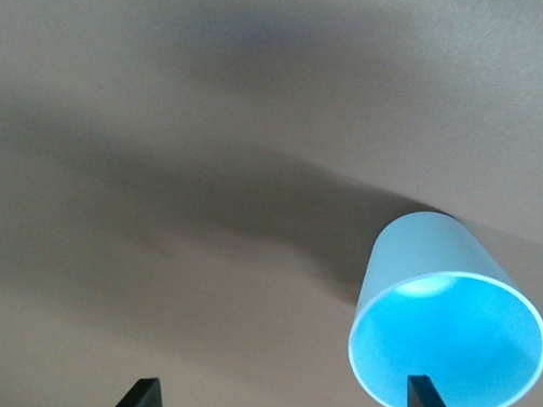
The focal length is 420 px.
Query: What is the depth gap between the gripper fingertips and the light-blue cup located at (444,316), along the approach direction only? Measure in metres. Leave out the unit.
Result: 0.066
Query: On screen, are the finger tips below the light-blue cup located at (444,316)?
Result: yes
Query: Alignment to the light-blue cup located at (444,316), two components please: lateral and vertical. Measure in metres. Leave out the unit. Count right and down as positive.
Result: +0.083, -0.004
